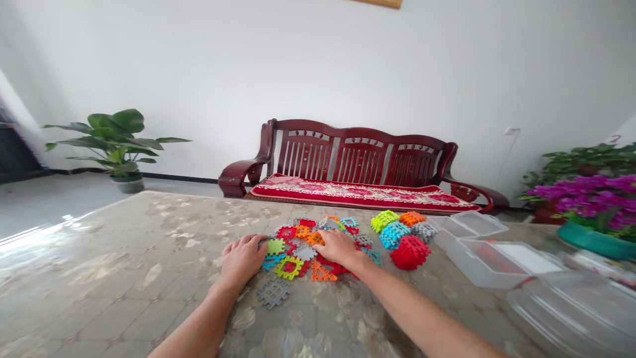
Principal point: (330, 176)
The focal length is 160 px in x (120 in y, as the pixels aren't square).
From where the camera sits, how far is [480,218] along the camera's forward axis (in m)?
0.569

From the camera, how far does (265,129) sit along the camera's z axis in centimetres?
125.9

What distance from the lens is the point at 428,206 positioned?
1.082m

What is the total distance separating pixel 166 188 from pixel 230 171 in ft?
4.006

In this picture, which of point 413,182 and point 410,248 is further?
point 413,182

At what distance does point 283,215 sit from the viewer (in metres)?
0.570

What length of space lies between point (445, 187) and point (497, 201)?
0.433m

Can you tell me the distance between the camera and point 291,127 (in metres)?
1.275

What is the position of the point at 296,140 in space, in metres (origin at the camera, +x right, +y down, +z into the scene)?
(-0.288, -0.410, 1.344)

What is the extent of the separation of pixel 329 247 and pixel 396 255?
19.6 cm

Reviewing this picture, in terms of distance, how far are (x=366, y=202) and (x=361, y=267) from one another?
711mm

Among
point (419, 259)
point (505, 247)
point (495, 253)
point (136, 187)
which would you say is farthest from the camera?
point (136, 187)

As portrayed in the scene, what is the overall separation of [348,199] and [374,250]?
566 millimetres

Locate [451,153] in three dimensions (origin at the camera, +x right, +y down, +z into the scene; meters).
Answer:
(1.111, -0.284, 1.438)

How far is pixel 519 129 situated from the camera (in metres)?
1.468

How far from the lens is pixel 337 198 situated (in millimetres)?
993

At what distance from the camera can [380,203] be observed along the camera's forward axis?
101.4 cm

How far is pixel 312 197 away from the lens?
97.4 cm

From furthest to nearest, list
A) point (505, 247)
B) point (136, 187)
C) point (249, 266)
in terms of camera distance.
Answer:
point (136, 187)
point (505, 247)
point (249, 266)

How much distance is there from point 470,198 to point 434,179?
1.272 feet

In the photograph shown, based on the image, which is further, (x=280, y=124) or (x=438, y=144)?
(x=438, y=144)

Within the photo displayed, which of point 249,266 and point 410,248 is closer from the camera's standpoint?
point 249,266

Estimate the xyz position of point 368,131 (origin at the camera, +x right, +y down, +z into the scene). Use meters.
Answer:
(0.335, -0.532, 1.385)
